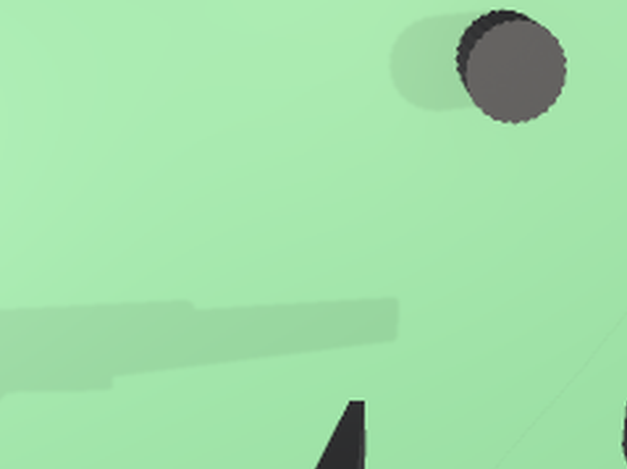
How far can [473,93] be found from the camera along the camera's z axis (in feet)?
0.52

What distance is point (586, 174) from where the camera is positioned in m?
0.18

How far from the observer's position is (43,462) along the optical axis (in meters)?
0.22

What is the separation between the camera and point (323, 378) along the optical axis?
20.6 centimetres

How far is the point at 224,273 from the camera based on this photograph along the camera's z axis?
0.648 ft
